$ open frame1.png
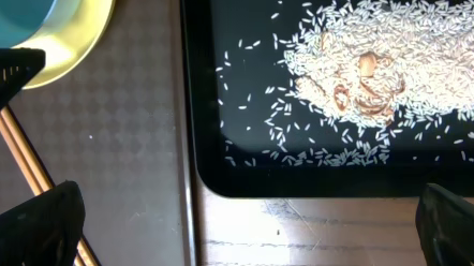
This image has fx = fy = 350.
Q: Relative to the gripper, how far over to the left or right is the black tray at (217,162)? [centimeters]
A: 2.4 centimetres to the left
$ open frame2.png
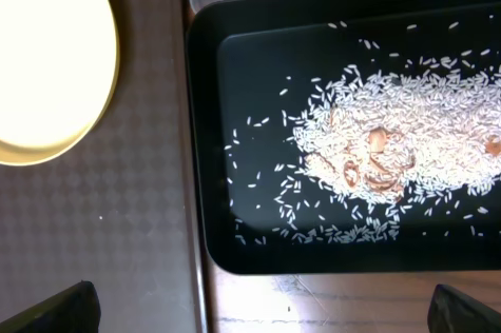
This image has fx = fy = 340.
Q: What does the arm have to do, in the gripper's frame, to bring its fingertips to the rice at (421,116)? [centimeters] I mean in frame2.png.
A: 11.7 centimetres to the right; 1.5 centimetres up; 17.7 centimetres forward
